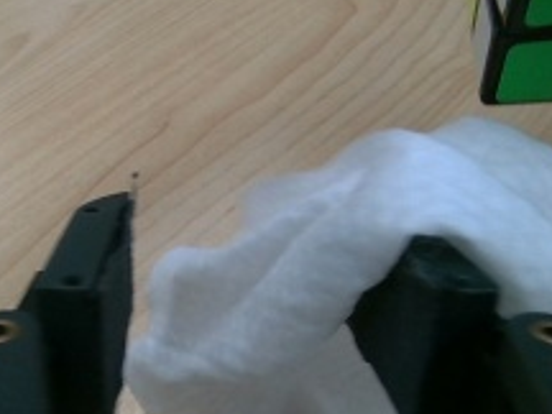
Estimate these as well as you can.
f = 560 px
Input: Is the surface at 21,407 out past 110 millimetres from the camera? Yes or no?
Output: No
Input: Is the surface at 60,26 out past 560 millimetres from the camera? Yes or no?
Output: No
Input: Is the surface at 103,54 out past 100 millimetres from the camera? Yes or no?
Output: Yes
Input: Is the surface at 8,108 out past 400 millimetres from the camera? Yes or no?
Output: No
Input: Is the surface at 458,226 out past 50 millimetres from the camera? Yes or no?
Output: Yes
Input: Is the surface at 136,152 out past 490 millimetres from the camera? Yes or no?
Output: No
